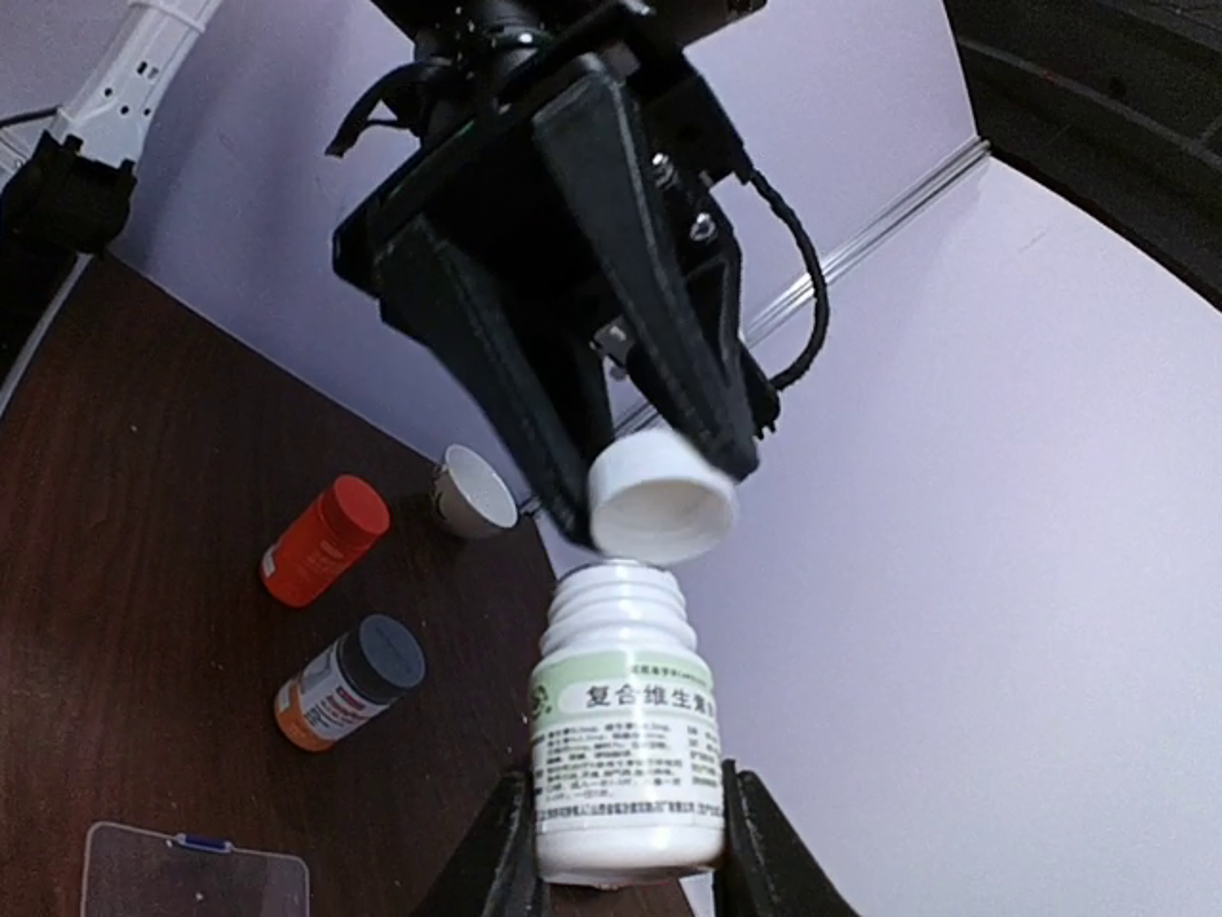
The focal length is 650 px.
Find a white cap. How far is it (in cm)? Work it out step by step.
Pixel: (663, 507)
Opposite edges: (589, 496), (736, 496)
Size in pixels = 736 - 589 = 147 px
True size: about 2.5 cm
Distance = focal length * true size / size in pixels = 650 * 2.5 / 147 = 11.1 cm
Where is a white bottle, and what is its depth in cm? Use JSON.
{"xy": [625, 746], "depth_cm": 7.8}
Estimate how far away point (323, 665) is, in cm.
35.5
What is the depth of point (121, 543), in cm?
33.9
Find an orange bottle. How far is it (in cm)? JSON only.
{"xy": [346, 520], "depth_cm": 41.7}
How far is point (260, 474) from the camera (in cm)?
51.4
